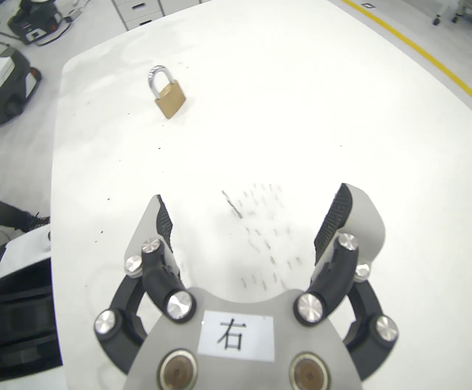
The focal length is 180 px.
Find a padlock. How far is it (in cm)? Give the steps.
Position in the image: (171, 98)
Edge pixels: (154, 96), (178, 84)
Size in the image = sqrt((178 - 154)**2 + (96 - 84)**2) = 27 px
Actual size ~ 3.8 cm
Depth = focal length * actual size / size in the image = 180 * 3.8 / 27 = 25.3 cm
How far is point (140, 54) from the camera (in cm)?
34.9
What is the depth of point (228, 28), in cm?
34.8
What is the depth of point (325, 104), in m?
0.241
